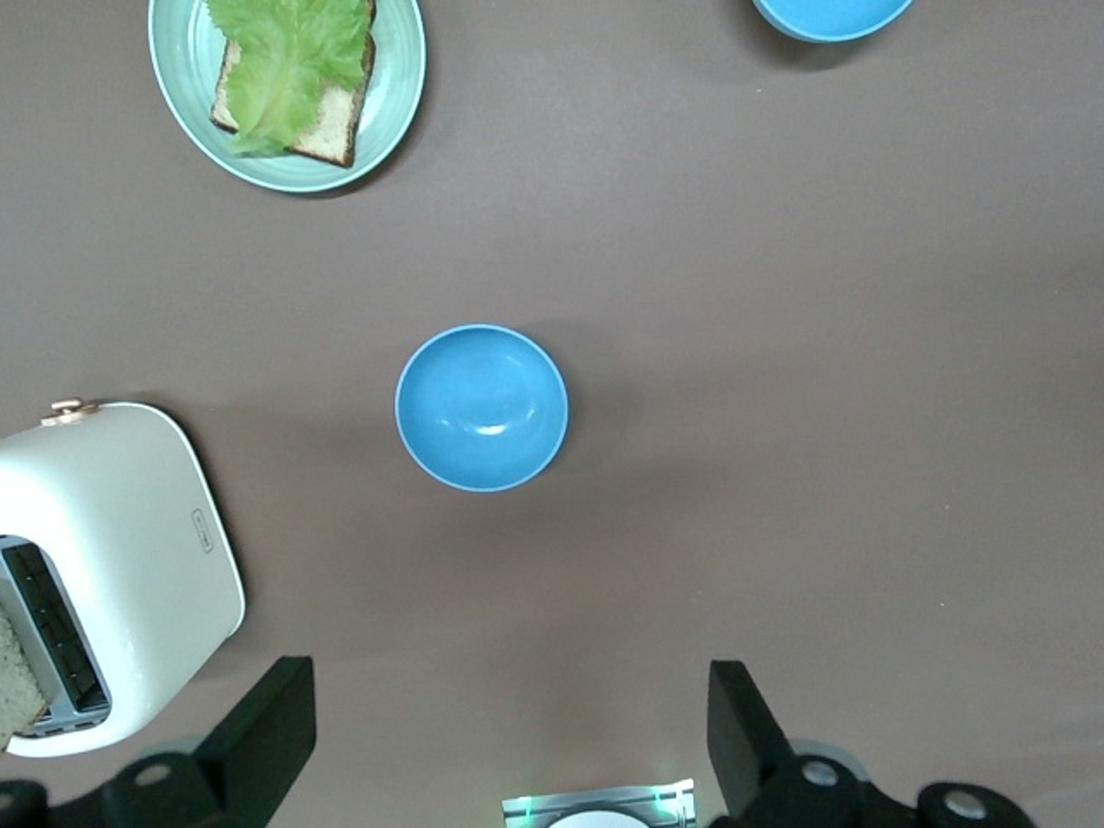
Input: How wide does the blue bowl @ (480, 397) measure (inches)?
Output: 5.3 in or so.
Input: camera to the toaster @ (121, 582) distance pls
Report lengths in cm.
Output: I'd estimate 45.7 cm.
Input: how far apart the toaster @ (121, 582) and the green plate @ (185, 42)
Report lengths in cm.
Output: I'd say 39.5 cm.
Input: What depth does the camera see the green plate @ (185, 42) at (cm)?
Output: Approximately 49.2 cm.
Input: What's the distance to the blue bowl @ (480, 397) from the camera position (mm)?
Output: 561 mm, roughly.
